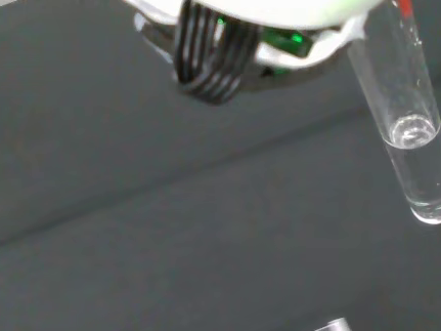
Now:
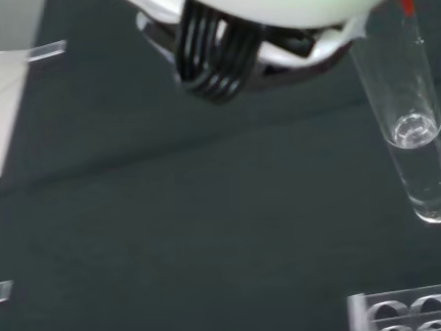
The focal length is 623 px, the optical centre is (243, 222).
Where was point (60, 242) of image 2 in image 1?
out of view
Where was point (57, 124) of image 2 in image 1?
out of view
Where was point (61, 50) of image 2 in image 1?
out of view
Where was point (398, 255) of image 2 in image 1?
out of view
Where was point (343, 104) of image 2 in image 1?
out of view
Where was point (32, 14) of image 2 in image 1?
out of view
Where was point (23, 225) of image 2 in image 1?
out of view
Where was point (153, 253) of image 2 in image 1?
out of view
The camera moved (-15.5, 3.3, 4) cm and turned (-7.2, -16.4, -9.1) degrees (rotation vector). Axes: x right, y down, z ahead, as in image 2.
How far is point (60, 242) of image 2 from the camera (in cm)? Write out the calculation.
Match in image 1: out of view, so can't triangulate
Depth ~ 53.5 cm
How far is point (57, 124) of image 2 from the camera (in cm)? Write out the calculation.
Match in image 1: out of view, so can't triangulate
Depth ~ 61.6 cm
